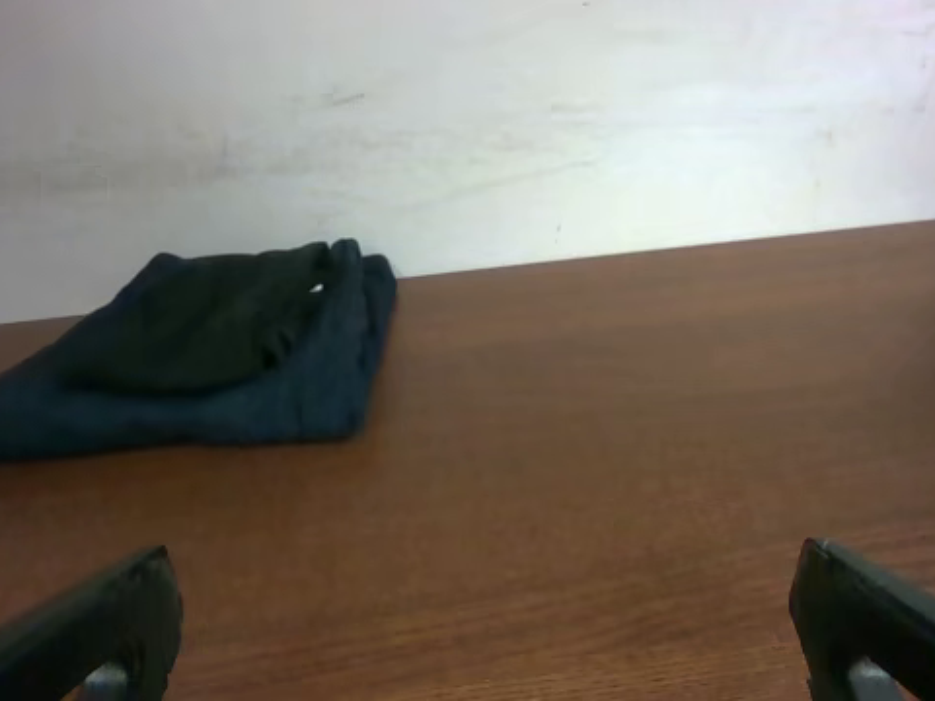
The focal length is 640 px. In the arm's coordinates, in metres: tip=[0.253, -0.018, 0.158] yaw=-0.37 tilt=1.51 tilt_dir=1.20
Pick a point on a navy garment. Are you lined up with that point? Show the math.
Navy garment: pixel (24, 419)
Going straight down, the gripper lands: below the picture
Gap right in the picture ≈ -0.303 m
Gap up in the picture ≈ 0.256 m
Picture right, in the arm's axes = (cos(yaw), sin(yaw)) = (cos(-0.37), sin(-0.37)) = (0.932, -0.362)
Picture up, in the arm's axes = (-sin(yaw), cos(yaw)) = (0.362, 0.932)
Move = gap right · picture right + gap up · picture up = -0.303 · (0.932, -0.362) + 0.256 · (0.362, 0.932) = (-0.190, 0.348) m
New position = tip + move = (0.253, -0.018) + (-0.190, 0.348) = (0.063, 0.330) m
Distance to move = √((-0.190)² + 0.348²) = 0.396 m
Lined up (within 0.02 m)? 0.396 ≥ 0.02, so no
